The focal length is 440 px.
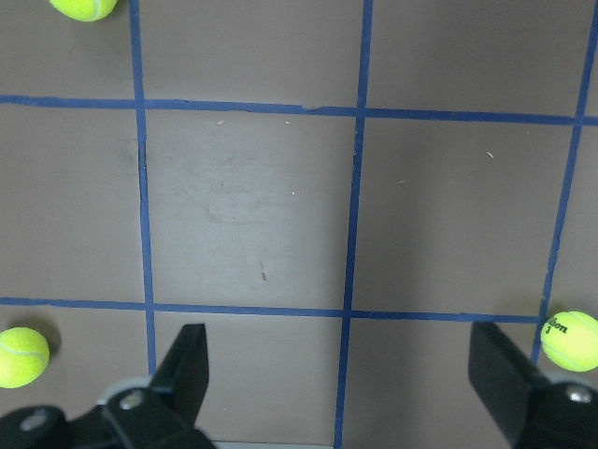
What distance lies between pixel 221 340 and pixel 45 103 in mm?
337

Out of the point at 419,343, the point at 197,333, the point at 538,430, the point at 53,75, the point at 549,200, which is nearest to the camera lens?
the point at 538,430

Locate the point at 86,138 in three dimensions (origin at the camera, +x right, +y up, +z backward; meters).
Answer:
(-0.244, 0.093, -0.483)

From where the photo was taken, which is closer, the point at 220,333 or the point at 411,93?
the point at 411,93

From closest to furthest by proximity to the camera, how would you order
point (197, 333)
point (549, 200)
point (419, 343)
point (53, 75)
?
1. point (197, 333)
2. point (53, 75)
3. point (549, 200)
4. point (419, 343)

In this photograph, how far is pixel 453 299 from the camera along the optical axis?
0.531 m

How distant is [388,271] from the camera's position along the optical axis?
522 millimetres

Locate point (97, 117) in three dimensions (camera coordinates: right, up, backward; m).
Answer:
(-0.228, 0.115, -0.477)

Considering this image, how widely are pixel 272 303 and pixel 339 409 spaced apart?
0.561 ft

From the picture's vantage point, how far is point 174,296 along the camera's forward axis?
52.9 centimetres

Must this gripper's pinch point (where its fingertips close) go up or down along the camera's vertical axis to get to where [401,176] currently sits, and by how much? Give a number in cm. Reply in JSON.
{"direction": "up", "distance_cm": 9.1}

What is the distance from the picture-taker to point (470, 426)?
22.66 inches

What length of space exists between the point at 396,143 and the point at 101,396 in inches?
19.14

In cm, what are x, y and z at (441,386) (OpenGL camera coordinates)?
(17.3, -21.0, -56.1)

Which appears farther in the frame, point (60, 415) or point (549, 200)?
point (549, 200)

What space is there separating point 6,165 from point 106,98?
14.1 cm

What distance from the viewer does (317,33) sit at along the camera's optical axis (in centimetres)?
45.7

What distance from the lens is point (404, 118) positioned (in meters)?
0.479

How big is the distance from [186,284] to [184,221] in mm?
79

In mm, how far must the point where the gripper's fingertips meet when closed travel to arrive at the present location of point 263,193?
352

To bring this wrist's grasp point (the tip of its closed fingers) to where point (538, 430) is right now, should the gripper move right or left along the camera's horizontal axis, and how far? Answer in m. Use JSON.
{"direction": "right", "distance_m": 0.031}

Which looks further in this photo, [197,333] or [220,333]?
[220,333]

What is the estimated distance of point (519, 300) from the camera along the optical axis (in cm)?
53.2

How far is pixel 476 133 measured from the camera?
1.585 feet

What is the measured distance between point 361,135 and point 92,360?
1.419 feet

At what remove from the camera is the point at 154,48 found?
46.0cm

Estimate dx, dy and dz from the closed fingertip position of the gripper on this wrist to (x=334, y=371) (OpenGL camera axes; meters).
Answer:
(0.023, -0.150, -0.395)
